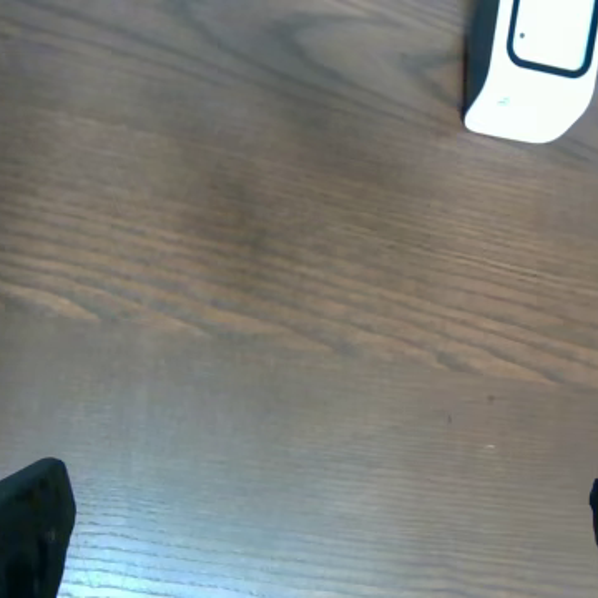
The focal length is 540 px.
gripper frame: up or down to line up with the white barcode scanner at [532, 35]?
Up
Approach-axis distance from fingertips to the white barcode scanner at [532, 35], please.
37.5 cm
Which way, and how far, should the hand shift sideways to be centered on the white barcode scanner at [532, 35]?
Right: 15.2 cm
